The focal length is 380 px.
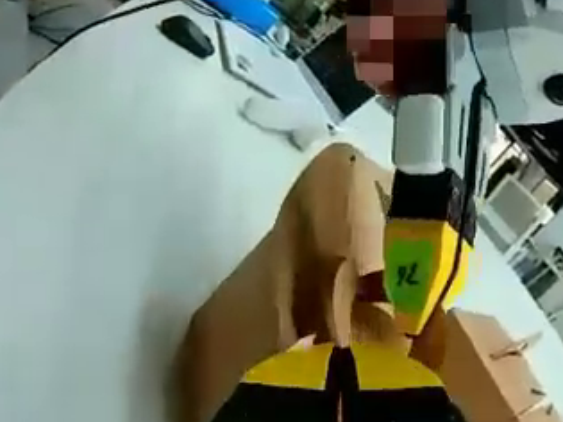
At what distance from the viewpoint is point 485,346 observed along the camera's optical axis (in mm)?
232

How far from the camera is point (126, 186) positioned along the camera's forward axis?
254 millimetres

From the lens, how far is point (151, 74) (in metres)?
0.399

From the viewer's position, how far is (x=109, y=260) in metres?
0.204

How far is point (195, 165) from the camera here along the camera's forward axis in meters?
0.336

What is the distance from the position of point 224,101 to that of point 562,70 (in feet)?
1.386

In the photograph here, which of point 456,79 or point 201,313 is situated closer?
point 456,79

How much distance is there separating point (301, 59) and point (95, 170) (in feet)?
2.593

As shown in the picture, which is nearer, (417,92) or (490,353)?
(417,92)

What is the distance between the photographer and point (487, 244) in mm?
1018

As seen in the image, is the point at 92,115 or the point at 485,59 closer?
the point at 485,59

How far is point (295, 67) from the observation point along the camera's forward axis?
0.915 m

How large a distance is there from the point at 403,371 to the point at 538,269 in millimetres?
4469

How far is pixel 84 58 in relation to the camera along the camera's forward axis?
325 mm

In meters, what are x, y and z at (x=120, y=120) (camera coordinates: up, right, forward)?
(0.074, -0.142, 0.301)

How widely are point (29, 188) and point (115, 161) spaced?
82 millimetres

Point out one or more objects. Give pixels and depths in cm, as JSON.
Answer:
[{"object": "table", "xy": [65, 220], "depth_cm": 19.7}]

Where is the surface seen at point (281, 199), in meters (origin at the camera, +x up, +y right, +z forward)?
(0.012, 0.000, 0.401)
